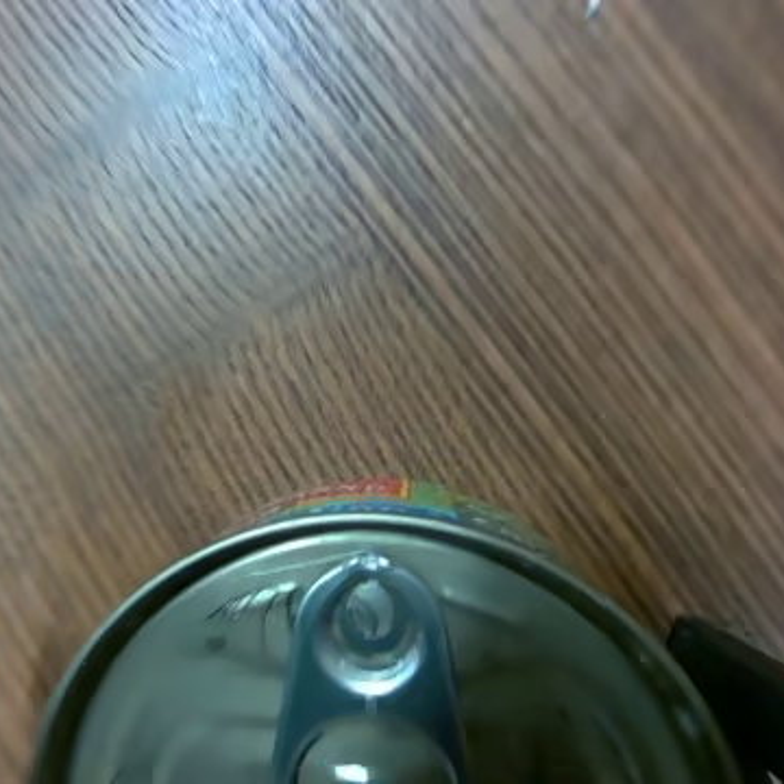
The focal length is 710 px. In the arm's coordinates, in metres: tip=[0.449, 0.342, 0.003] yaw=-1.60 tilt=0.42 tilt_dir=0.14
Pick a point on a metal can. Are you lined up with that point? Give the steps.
Metal can: at (373, 643)
Going straight down, the gripper lands at: (318, 649)
Gap right in the image ≈ 0.008 m
Gap up in the image ≈ 0.009 m
Image right, in the arm's axes = (cos(yaw), sin(yaw)) = (cos(-1.60), sin(-1.60)) = (-0.029, -1.000)
Image up, in the arm's axes = (-sin(yaw), cos(yaw)) = (1.000, -0.029)
Move = gap right × image right + gap up × image up = 0.008 × (-0.029, -1.000) + 0.009 × (1.000, -0.029) = (0.009, -0.008) m
Target = tip + move = (0.449, 0.342) + (0.009, -0.008) = (0.458, 0.334) m
Length of the move = √(0.009² + (-0.008)²) = 0.012 m
Lined up (within 0.02 m)? 0.012 < 0.02, so yes
